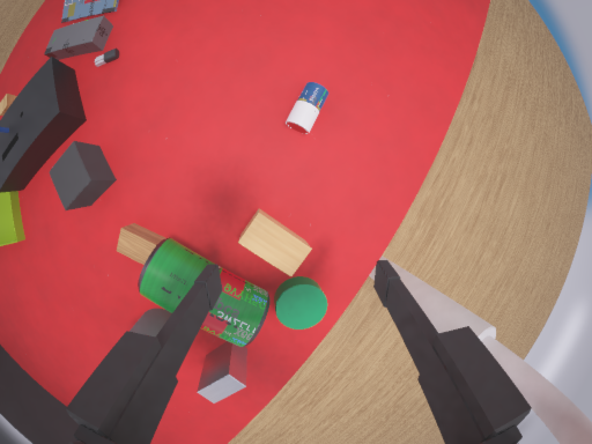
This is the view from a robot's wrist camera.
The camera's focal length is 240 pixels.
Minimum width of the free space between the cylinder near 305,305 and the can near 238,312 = 0.010 m
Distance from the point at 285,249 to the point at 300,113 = 0.130 m
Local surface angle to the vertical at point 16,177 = 0°
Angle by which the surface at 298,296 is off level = 0°
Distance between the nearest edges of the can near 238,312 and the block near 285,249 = 0.029 m
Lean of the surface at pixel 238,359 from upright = 0°
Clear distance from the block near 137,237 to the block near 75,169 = 0.054 m
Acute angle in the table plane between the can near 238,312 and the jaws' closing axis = 33°
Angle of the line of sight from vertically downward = 13°
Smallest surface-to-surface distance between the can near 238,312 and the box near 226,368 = 0.022 m
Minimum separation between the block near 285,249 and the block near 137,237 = 0.086 m
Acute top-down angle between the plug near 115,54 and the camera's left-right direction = 8°
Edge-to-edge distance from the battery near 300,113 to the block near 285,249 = 0.091 m
